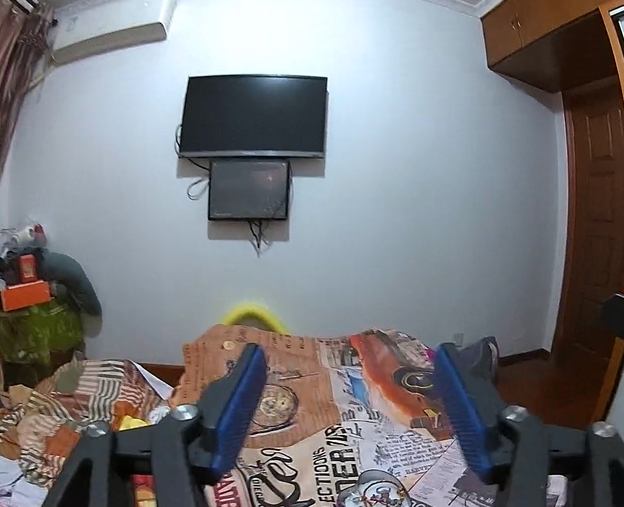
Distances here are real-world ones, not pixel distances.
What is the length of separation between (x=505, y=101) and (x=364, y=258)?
141.6 cm

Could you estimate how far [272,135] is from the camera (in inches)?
58.10

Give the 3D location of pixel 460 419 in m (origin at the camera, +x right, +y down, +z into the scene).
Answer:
(0.043, 0.050, 0.080)

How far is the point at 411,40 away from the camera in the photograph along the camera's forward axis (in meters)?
1.553

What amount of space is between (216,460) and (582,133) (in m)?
2.452

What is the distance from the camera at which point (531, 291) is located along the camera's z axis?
71.89 inches

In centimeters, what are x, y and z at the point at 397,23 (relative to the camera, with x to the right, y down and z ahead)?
(46.1, -139.9, 153.1)

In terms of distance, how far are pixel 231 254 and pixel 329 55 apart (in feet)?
3.880

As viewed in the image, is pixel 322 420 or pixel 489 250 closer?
pixel 322 420

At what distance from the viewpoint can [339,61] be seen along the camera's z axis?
1531 millimetres

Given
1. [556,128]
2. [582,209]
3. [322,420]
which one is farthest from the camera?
[556,128]

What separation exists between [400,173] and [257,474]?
5.076ft

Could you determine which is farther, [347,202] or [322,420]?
[347,202]

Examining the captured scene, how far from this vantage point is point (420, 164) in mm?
1639

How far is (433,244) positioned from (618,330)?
1.681m

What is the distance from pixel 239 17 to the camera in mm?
1437

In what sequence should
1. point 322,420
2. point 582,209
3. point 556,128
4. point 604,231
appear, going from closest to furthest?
point 322,420
point 604,231
point 582,209
point 556,128

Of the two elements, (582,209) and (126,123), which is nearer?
(126,123)

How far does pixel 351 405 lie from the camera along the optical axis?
2.213 feet

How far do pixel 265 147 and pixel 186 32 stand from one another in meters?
0.905

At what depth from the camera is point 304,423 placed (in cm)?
64.5

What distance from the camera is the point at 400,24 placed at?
153.3 cm

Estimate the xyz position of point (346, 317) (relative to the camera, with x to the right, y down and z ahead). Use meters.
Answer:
(0.181, 0.341, 1.691)
